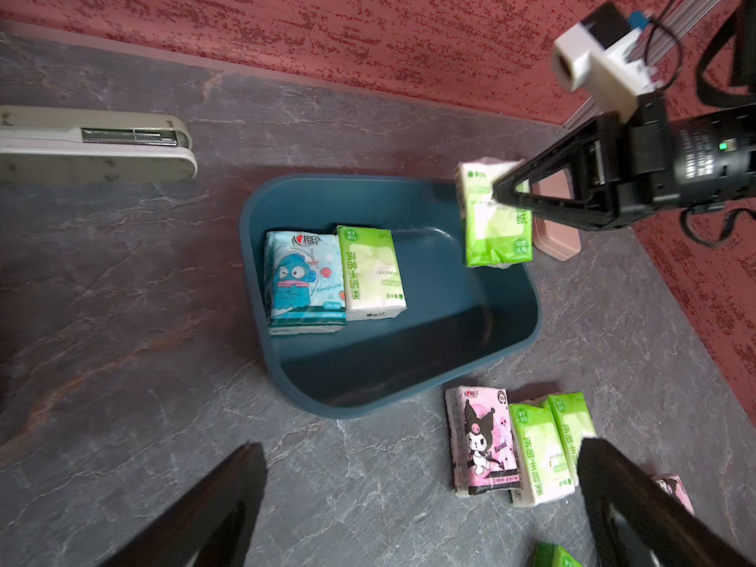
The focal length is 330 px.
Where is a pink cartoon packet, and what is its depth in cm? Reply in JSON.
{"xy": [477, 406], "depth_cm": 27.4}
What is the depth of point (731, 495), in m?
0.441
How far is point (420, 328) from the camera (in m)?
0.311
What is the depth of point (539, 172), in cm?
24.6
